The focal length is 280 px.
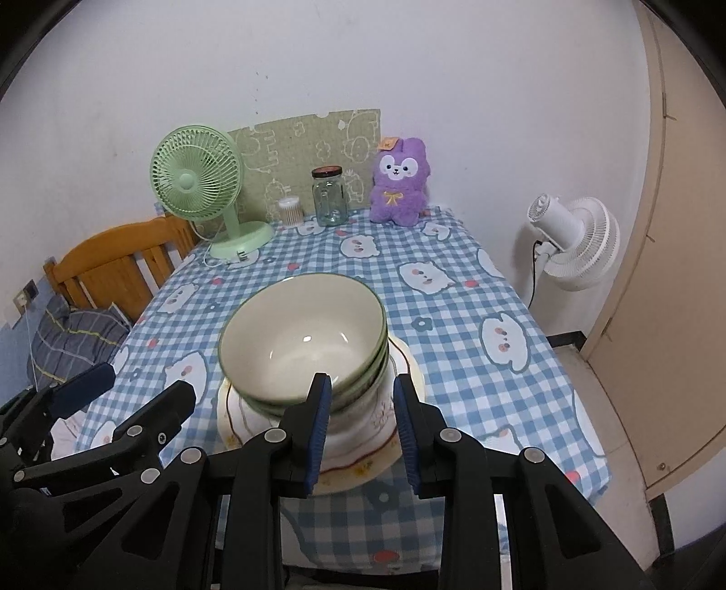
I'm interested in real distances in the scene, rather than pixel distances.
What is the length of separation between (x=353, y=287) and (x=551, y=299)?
1.103m

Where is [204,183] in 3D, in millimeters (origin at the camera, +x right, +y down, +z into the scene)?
(-296, -245, 430)

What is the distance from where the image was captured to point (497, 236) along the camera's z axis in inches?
30.76

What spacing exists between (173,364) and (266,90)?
632 millimetres

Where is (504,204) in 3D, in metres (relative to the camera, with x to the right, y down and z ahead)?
(0.431, -0.321, 0.712)

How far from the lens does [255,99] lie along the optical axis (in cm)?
50.0

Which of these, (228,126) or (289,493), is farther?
(228,126)

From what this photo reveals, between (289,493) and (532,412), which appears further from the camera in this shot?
(532,412)

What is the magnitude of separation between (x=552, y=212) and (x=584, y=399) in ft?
3.049

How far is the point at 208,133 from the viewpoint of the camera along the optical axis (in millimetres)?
379

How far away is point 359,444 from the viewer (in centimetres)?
20.0

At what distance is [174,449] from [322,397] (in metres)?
0.274

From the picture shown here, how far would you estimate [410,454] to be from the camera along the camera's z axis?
2.95 inches

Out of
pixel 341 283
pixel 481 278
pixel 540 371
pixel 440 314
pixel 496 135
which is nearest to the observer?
pixel 341 283

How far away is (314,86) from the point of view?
0.498 m

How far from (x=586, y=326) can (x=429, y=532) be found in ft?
4.662

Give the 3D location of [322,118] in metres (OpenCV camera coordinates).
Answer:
(-0.093, -0.469, 0.555)

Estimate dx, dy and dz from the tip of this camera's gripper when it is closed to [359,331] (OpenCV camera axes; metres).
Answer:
(-0.002, -0.022, 0.083)

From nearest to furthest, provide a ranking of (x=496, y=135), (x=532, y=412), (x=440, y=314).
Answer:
1. (x=532, y=412)
2. (x=440, y=314)
3. (x=496, y=135)

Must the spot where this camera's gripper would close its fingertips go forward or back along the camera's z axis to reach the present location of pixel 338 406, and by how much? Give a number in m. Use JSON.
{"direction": "forward", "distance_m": 0.038}

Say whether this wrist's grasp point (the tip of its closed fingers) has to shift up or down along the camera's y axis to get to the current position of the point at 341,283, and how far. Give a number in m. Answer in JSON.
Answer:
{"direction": "up", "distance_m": 0.059}

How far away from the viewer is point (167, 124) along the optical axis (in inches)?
19.21

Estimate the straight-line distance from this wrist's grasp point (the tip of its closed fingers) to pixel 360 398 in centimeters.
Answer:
5.6

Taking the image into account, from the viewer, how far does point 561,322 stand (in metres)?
1.069

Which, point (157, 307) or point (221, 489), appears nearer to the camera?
point (221, 489)

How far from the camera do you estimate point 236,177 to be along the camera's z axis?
1.519 ft

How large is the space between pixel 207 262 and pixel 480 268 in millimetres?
587
